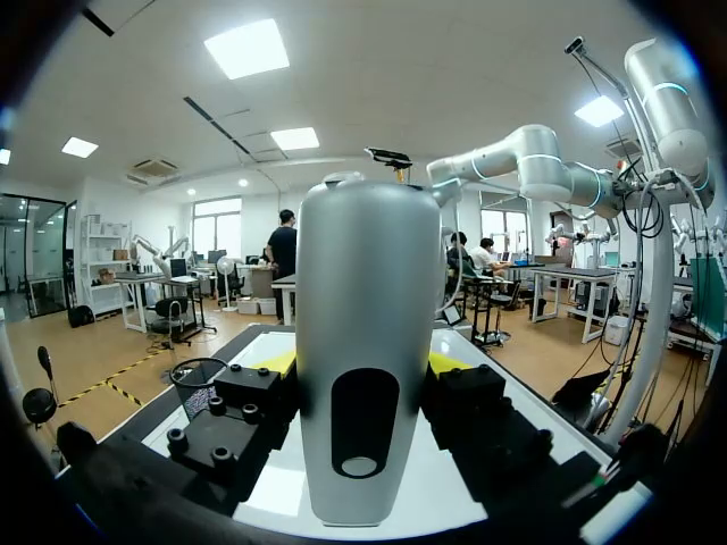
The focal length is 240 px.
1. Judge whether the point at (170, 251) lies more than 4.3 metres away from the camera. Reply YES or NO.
NO
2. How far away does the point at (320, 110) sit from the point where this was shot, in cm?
234 centimetres
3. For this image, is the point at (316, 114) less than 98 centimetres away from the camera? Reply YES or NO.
NO
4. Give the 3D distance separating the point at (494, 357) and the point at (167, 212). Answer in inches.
284 inches
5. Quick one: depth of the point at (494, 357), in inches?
76 inches
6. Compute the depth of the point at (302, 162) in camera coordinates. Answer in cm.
375 centimetres
